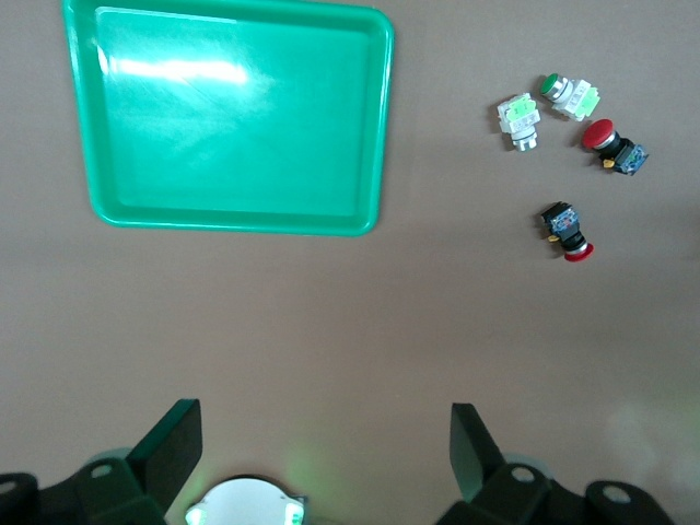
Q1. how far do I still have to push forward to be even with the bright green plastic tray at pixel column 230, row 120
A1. 347 millimetres

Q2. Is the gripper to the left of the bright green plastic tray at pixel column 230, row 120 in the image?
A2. no

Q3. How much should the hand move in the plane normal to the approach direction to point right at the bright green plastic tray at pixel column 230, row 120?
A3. 134 millimetres to the left / 203 millimetres up

